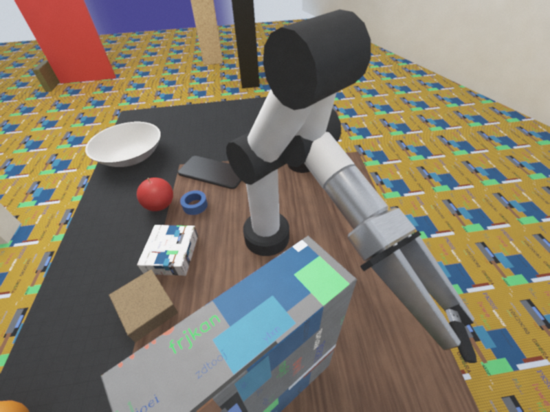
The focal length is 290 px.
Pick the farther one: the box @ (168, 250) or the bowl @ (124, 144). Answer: the bowl
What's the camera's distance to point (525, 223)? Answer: 58.3 in
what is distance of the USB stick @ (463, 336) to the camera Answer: 10.4 in
